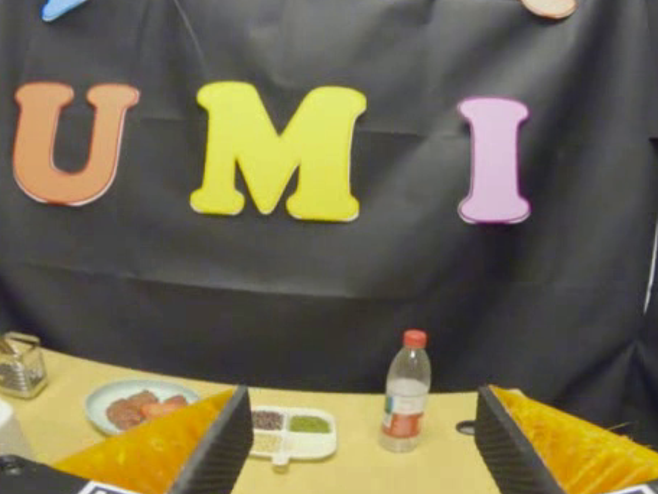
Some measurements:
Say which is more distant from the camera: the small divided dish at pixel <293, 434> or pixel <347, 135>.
Pixel <347, 135>

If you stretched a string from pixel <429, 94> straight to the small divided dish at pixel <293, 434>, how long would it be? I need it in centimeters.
About 80.4 cm

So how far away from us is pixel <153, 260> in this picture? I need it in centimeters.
About 93.2 cm

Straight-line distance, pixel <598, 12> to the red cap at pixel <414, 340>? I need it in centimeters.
About 99.8 cm

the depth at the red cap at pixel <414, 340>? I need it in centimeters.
About 63.1 cm

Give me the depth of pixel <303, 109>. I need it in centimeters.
About 92.2 cm

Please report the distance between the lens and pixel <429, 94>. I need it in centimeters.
About 93.1 cm

